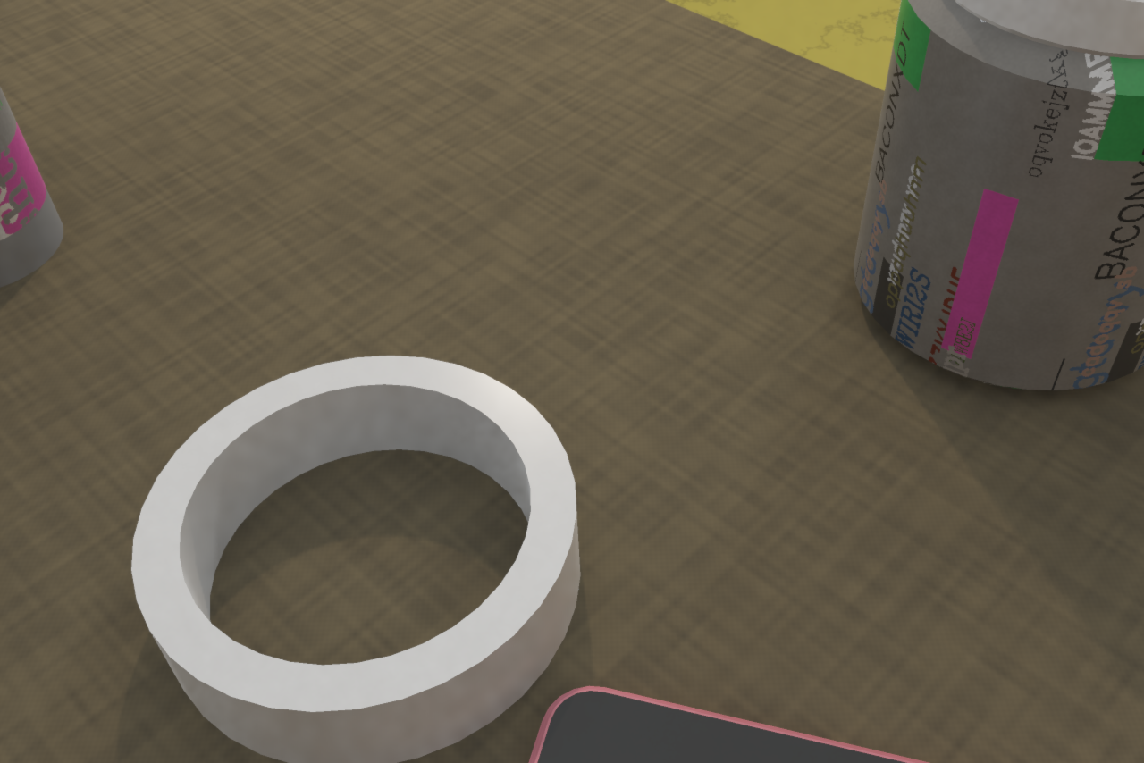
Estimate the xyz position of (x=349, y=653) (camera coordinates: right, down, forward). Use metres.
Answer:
(-0.049, 0.060, 0.247)

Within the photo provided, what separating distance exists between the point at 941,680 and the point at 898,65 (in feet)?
0.462

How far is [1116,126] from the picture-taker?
231 millimetres

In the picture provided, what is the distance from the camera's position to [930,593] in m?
0.252

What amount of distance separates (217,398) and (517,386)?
0.267 feet

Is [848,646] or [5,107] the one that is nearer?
[848,646]

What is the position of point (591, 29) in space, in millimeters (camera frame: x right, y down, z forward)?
(7, -137, 436)

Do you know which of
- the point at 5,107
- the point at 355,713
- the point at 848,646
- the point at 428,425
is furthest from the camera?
the point at 5,107

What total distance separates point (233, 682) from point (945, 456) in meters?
0.175

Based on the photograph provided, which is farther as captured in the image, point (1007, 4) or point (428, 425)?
point (428, 425)

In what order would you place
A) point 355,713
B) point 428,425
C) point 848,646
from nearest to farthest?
point 355,713, point 848,646, point 428,425

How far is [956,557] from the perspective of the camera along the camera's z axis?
25.9cm

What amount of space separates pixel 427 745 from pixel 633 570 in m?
0.062

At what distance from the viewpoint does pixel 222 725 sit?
231 mm

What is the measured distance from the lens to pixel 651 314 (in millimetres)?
321

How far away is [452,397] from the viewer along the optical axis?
10.53 inches

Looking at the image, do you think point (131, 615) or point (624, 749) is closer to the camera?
point (624, 749)

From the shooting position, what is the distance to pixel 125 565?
266 mm

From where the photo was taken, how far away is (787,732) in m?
0.222

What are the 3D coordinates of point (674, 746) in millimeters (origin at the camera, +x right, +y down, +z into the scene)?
(20, 72, 221)

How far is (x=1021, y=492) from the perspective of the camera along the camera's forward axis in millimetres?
271

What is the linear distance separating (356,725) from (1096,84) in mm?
194

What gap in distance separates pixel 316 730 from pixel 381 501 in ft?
0.233
